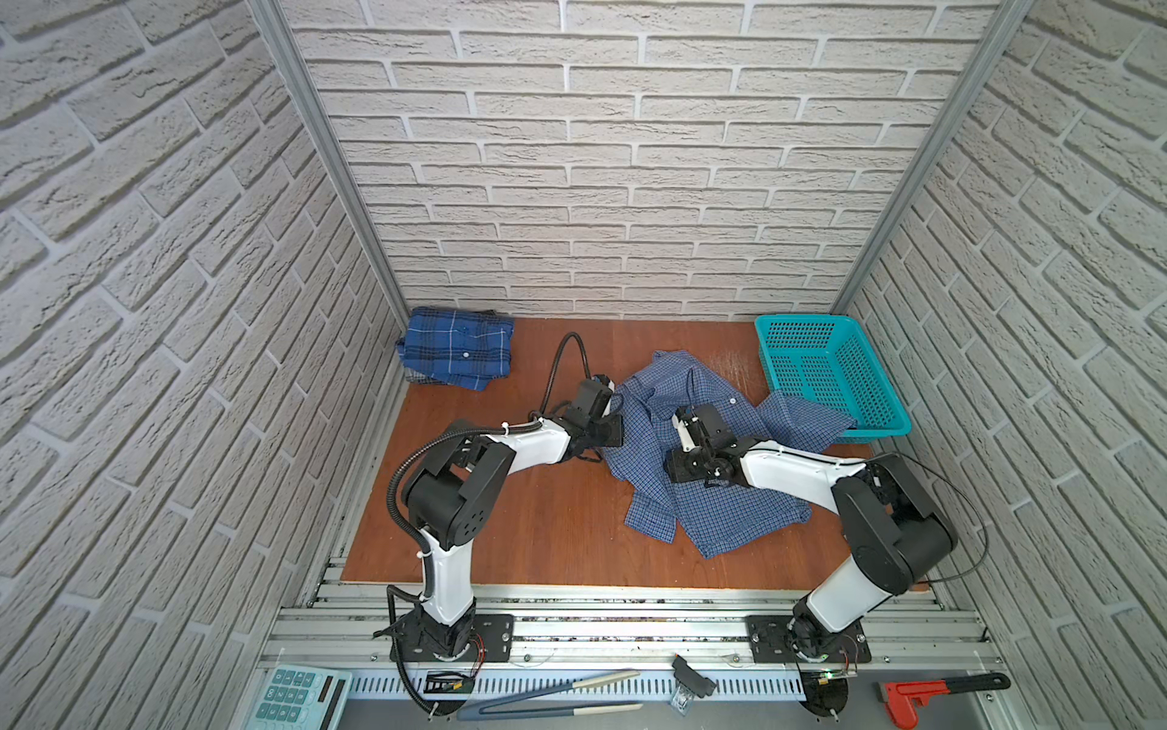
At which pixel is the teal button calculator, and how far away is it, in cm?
(290, 698), 67.7 cm
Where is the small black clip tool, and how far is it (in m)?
(702, 686), 0.697 m
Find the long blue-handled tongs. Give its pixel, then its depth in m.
(476, 713), 0.677 m
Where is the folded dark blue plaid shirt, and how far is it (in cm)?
(434, 345), 105.3 cm
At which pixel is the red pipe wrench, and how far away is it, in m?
(901, 696), 0.694 m
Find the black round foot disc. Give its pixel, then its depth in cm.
(824, 695), 71.8 cm
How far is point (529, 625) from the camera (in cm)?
78.1
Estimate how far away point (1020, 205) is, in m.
0.712
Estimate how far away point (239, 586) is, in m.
0.681
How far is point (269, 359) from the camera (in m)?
0.737
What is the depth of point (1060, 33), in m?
0.653
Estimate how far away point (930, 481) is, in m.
0.898
